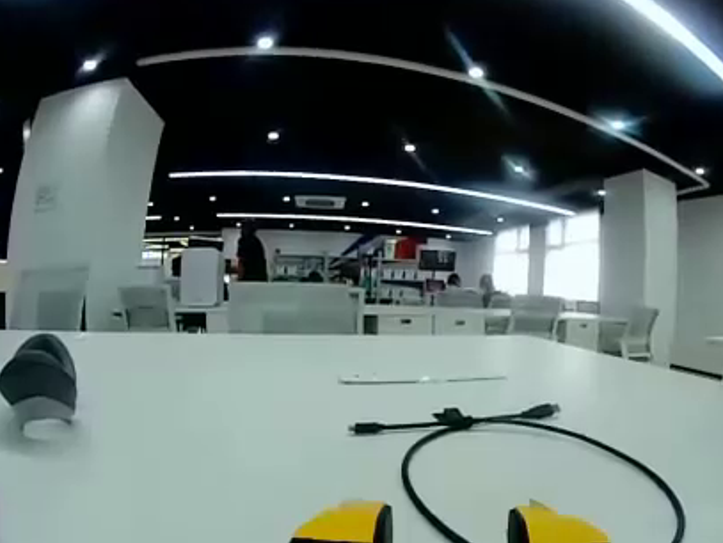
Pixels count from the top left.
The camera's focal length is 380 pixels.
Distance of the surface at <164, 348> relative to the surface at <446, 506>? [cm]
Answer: 83 cm.
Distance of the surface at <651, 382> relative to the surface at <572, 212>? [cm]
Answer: 609 cm.
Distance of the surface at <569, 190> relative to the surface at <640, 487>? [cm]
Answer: 612 cm.
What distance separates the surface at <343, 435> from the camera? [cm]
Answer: 37 cm.
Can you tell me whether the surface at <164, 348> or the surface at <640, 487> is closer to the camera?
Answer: The surface at <640, 487>.
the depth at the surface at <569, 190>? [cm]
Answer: 529 cm.
